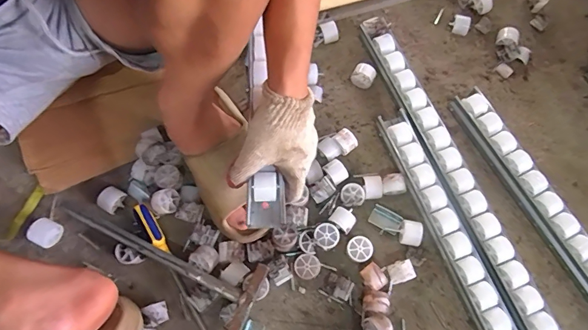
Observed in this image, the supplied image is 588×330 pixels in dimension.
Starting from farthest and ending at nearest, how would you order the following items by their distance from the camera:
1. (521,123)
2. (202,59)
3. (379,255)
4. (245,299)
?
(521,123) > (379,255) > (245,299) > (202,59)

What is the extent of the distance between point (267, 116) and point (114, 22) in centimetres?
18.1

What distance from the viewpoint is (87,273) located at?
0.473m

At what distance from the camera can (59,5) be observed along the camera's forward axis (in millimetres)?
439

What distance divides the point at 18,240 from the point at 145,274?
174 mm

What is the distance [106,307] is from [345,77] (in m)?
0.478

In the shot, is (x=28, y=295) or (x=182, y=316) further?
(x=182, y=316)

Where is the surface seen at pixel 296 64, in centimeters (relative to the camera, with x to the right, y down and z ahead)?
(0.4, -10.1, 40.0)

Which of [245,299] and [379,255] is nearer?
[245,299]

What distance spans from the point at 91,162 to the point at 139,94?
0.124 m

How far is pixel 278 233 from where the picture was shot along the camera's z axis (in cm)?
55.1

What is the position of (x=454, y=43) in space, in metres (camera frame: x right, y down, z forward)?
(0.286, -0.216, 0.690)

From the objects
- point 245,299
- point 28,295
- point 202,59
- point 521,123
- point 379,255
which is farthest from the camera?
point 521,123

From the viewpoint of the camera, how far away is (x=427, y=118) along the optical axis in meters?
0.596

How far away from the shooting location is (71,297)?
1.486 feet

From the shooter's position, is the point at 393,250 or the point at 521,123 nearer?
the point at 393,250

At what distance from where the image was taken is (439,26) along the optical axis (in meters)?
0.704

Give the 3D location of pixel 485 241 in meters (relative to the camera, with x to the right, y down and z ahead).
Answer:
(0.267, 0.106, 0.533)

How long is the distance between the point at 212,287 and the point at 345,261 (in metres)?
0.186

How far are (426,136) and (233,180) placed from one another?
305mm

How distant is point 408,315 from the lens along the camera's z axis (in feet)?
1.758

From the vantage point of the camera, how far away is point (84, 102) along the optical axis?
0.622m

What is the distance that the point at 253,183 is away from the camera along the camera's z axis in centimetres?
45.8
